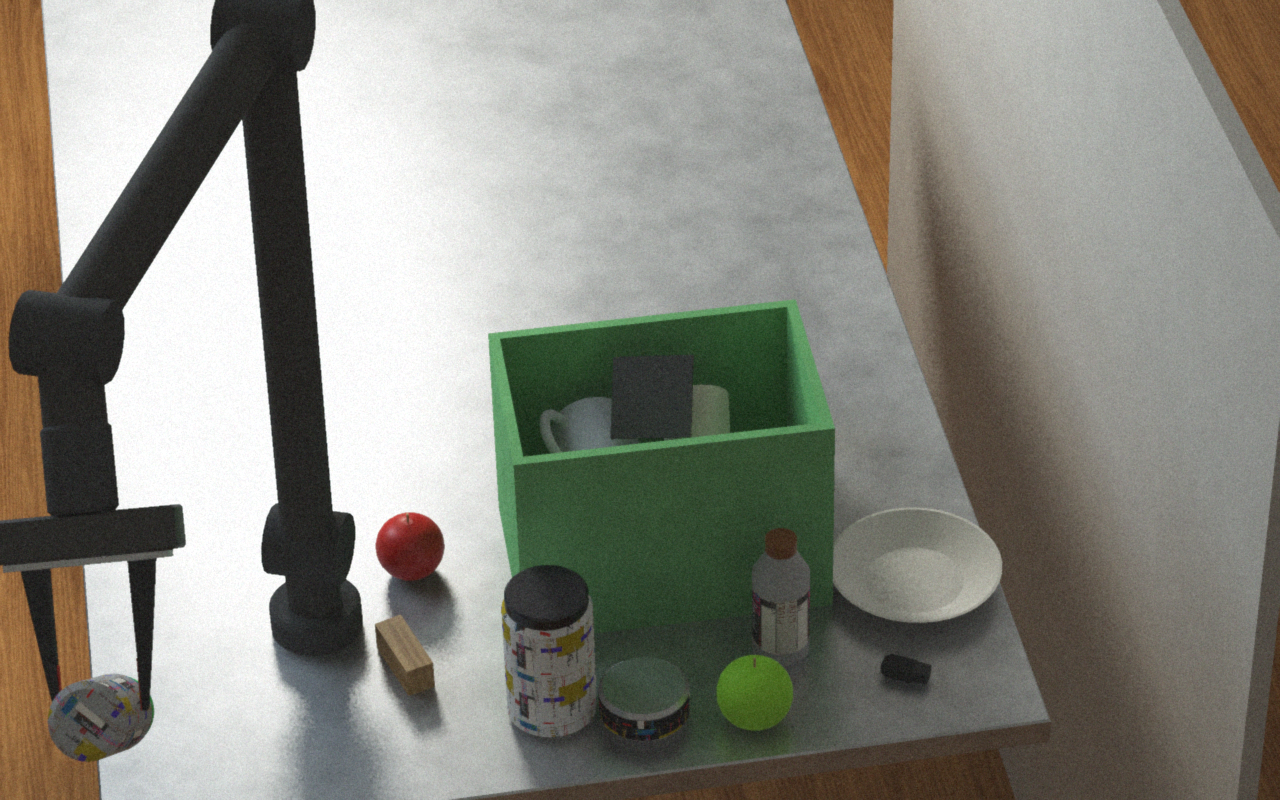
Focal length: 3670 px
[INFO] the bottle at pixel x=781, y=600 depth (from camera): 3.41 meters
[INFO] closer to viewer the surface at x=876, y=167 vs the can at pixel x=644, y=699: The can at pixel x=644, y=699
[INFO] deeper object, the surface at x=731, y=34 vs the surface at x=573, y=649: The surface at x=731, y=34
[INFO] proximity winner the surface at x=567, y=128 vs the block at pixel x=404, y=655: The block at pixel x=404, y=655
[INFO] the tile at pixel x=652, y=397 range from camera: 3.49 meters
[INFO] camera-to-surface at x=584, y=302 distance: 3.91 meters
